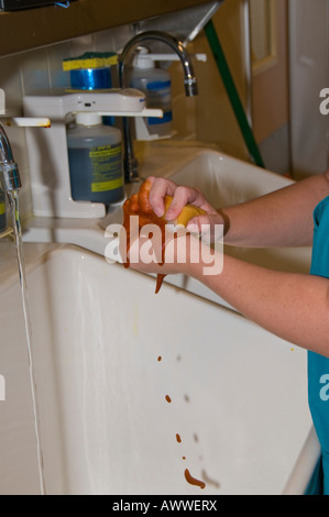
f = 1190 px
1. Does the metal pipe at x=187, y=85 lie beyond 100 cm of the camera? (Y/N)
Y
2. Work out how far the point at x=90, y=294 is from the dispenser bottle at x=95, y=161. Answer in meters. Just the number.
0.288
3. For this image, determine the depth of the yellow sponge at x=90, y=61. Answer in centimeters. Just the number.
238.2
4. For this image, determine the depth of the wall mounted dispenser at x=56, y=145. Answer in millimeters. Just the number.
2367
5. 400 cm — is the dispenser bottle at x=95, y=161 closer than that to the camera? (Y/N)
Y
